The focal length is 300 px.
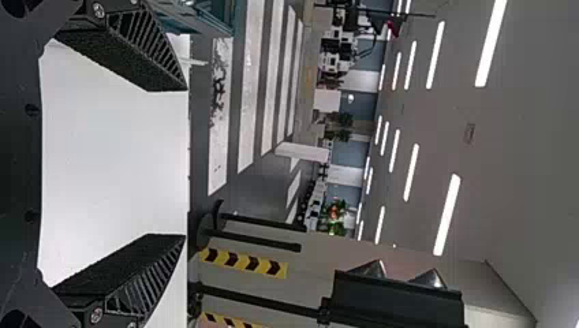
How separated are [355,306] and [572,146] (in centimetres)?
192.0

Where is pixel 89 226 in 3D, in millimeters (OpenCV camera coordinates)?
(-299, 95, 438)

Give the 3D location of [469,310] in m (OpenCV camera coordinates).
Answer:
(1.379, 1.142, 2.255)

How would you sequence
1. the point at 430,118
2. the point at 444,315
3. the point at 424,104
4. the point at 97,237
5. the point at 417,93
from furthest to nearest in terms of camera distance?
the point at 417,93 > the point at 424,104 > the point at 430,118 > the point at 444,315 > the point at 97,237

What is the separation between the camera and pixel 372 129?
479.67 inches

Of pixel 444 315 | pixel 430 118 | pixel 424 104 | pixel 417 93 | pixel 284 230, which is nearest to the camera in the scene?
pixel 444 315

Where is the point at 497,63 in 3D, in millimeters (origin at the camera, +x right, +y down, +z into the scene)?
(2337, -1114, 3295)

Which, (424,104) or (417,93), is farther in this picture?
(417,93)

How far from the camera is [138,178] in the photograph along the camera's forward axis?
0.535 m

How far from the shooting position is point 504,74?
3128mm

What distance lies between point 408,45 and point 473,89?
214.49 inches

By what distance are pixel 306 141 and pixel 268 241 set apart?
5.282 metres

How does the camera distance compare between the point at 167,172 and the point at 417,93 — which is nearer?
the point at 167,172

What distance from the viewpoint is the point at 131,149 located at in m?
0.506

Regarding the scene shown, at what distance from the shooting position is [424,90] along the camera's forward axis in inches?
249.87

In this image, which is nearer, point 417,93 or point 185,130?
point 185,130

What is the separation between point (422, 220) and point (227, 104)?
401.5 centimetres

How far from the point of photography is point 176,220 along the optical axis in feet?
2.256

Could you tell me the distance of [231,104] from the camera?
9.485ft

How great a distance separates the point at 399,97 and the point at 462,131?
539.0 cm

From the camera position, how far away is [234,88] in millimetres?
2881

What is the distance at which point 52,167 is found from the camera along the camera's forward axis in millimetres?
369

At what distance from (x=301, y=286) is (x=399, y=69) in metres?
9.082
